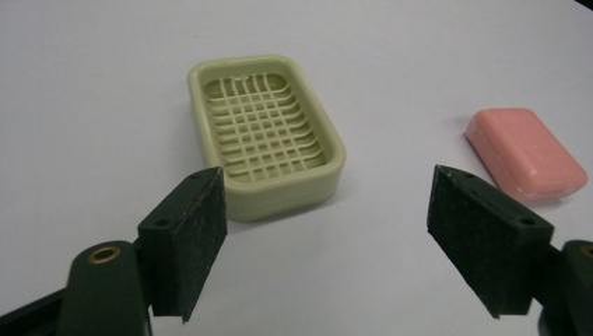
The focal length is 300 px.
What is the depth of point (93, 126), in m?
0.22
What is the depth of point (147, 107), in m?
0.24
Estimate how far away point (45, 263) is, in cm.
16.3
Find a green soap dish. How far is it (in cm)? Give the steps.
Location: (270, 139)
Edges: (203, 148), (326, 115)
Size in the image = √((326 - 203)² + (148 - 115)²) = 127 px
Real size ≈ 8.6 cm
Depth = focal length · real size / size in the image = 300 · 8.6 / 127 = 20.3 cm
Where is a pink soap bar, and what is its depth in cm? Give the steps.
Location: (536, 171)
Edges: (482, 110), (557, 197)
Size in the image = √((557 - 482)² + (197 - 110)²) = 115 px
Real size ≈ 8.3 cm
Depth = focal length · real size / size in the image = 300 · 8.3 / 115 = 21.7 cm
